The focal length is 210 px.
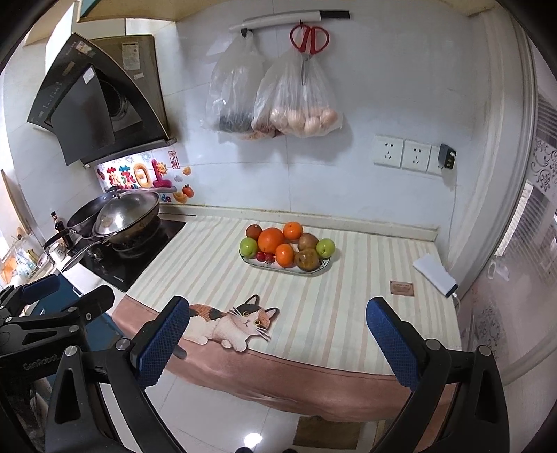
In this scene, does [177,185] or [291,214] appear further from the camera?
[177,185]

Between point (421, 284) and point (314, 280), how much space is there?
32.9cm

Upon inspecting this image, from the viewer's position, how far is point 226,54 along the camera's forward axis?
40.2 cm

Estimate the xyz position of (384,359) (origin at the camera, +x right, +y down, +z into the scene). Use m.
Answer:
(0.238, 0.271, 0.378)

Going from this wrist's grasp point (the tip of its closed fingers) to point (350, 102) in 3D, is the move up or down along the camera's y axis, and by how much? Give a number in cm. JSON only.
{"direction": "up", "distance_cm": 40.5}

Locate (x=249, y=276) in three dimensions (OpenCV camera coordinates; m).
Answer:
(-0.079, 0.116, 0.616)

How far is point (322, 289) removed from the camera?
0.558 m

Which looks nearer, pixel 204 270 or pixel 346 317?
pixel 346 317

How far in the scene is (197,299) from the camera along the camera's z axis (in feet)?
1.837

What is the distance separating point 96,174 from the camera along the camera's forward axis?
99.7 cm

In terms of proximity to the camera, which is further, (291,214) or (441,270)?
(291,214)

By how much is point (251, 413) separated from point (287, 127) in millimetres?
1284

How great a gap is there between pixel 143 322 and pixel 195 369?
21.0 cm

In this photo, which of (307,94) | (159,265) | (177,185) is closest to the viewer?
(307,94)

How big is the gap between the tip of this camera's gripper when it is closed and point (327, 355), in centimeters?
37.5

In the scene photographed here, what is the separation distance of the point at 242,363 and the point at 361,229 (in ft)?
1.884

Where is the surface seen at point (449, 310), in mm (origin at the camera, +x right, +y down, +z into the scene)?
(479, 205, 430)

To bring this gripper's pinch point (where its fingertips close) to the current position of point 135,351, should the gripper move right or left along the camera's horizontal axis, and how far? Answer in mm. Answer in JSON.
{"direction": "left", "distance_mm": 59}

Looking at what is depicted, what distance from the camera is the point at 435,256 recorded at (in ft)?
1.947

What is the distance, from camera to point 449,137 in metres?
0.428

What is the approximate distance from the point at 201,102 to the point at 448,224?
0.963m

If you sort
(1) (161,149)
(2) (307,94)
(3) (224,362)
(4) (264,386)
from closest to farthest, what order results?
(4) (264,386) → (3) (224,362) → (2) (307,94) → (1) (161,149)

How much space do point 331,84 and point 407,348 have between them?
2.011 feet

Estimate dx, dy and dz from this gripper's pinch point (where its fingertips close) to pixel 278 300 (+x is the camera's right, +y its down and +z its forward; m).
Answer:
(0.003, 0.129, 0.415)

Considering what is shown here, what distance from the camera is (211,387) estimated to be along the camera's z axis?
0.480 m

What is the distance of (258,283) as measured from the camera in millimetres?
595

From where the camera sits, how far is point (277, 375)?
0.384 metres
